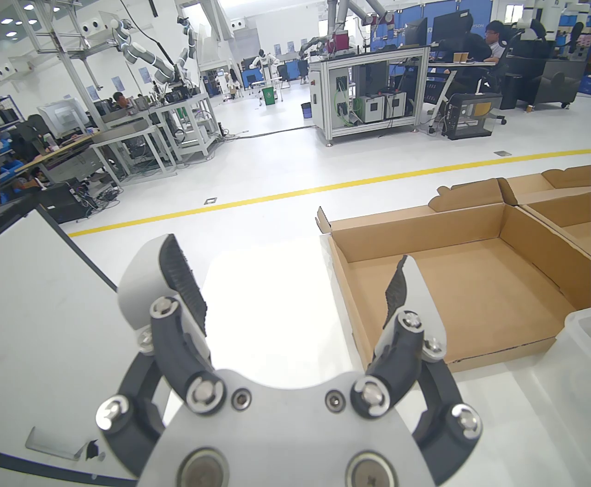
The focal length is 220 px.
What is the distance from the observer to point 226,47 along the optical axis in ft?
18.132

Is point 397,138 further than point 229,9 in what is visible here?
No

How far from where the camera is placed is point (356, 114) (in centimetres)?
282.0

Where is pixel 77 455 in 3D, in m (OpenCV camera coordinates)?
(-0.365, 0.363, 0.328)

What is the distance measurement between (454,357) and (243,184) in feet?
8.018

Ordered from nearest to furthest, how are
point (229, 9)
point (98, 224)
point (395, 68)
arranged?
point (98, 224)
point (395, 68)
point (229, 9)

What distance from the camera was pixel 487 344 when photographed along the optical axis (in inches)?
10.03

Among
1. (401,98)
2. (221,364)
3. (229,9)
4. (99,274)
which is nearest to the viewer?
(221,364)

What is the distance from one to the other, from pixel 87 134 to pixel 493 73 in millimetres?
5329

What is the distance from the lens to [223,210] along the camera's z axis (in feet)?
6.829

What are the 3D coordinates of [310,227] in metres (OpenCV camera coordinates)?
(0.170, -0.149, 1.682)

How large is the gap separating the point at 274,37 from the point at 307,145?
420.3 centimetres

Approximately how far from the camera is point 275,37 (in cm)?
503.5

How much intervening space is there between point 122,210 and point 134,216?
35.3 centimetres

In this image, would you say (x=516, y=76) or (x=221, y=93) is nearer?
(x=516, y=76)

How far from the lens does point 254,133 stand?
3852 millimetres

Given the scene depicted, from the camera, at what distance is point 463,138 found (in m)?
2.415

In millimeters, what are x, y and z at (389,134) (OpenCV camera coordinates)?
(1311, -1449, 2788)

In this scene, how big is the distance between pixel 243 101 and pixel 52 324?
675.8 centimetres

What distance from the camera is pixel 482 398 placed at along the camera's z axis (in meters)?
0.214

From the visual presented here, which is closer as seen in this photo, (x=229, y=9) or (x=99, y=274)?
(x=99, y=274)

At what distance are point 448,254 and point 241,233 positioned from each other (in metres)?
1.535

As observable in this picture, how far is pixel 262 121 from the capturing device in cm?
431.5
